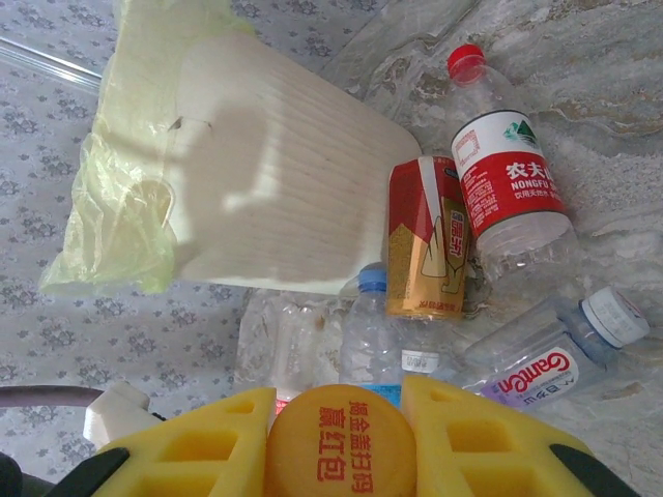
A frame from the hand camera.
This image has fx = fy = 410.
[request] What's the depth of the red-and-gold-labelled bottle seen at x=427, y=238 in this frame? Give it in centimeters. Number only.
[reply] 33.0
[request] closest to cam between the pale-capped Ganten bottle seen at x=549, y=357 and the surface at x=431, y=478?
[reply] surface at x=431, y=478
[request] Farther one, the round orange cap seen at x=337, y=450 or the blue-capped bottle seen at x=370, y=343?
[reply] blue-capped bottle
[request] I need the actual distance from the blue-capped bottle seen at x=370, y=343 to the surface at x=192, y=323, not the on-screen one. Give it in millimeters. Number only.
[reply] 520
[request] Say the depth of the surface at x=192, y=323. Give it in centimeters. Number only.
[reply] 78.5
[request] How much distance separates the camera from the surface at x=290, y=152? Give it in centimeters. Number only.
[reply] 32.8
